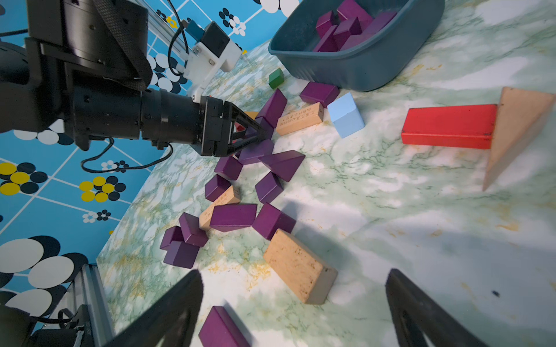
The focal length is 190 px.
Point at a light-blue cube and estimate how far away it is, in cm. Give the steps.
Location: (346, 118)
Edges: (337, 99), (354, 132)
Apparent size = sqrt((354 - 337)**2 + (132 - 99)**2) = 37 px
Actual size ~ 4.0 cm
Distance from the camera = focal length * actual size / apparent size = 190 * 4.0 / 37 = 20.5 cm
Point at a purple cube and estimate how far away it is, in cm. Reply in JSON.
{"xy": [271, 219], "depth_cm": 19.7}
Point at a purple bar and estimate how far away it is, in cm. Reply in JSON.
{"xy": [232, 217], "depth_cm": 25.5}
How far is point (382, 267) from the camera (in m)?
0.150
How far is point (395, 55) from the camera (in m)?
0.206
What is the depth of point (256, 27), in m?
0.567
